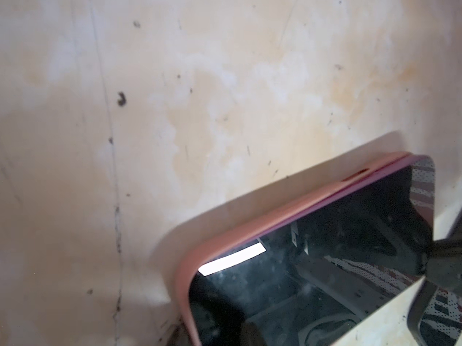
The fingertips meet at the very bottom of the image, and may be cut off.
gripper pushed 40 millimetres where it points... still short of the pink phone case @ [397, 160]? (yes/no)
Yes
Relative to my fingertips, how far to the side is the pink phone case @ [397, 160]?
Just about 9.6 centimetres to the right.
